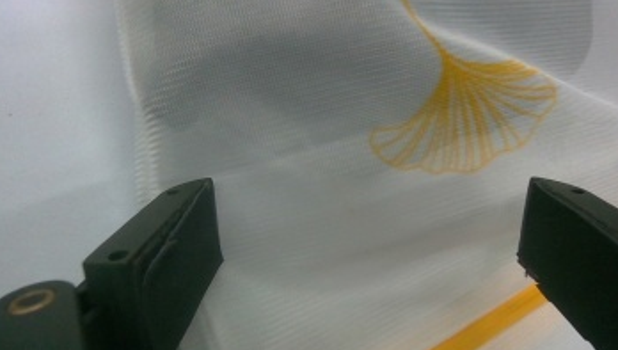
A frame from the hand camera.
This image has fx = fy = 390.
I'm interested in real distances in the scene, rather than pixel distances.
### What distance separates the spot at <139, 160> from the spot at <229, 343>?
2.0 in.

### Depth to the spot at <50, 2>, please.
4.9 in.

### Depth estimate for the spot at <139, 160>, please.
3.9 in.

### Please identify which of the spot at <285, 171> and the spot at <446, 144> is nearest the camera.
The spot at <285, 171>.

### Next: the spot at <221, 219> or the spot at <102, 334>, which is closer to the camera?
The spot at <102, 334>.

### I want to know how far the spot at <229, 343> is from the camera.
3.8 in.

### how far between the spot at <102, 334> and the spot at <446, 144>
4.9 in.

